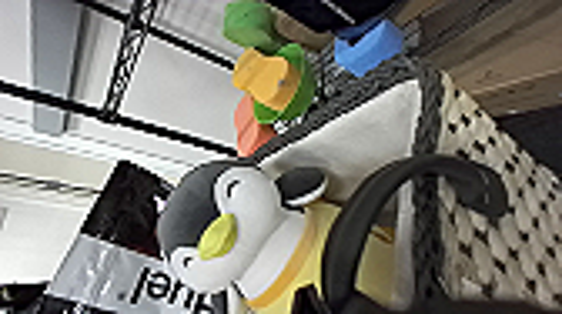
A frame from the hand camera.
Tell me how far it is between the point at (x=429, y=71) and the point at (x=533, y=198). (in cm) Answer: Roughly 12.4 cm.
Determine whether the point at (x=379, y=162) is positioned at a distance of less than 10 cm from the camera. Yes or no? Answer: No.
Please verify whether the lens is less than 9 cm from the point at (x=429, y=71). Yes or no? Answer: No.
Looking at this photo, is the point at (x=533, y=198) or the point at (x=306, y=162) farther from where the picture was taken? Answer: The point at (x=306, y=162).
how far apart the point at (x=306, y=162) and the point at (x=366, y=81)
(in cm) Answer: Roughly 11.0 cm.
